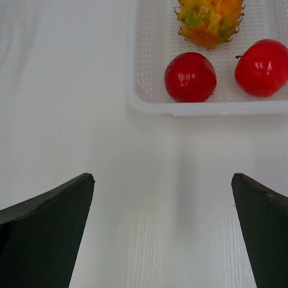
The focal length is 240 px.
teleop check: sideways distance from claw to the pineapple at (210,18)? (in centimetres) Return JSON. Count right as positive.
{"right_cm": 6}

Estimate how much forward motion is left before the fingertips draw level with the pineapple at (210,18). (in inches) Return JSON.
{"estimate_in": 11}

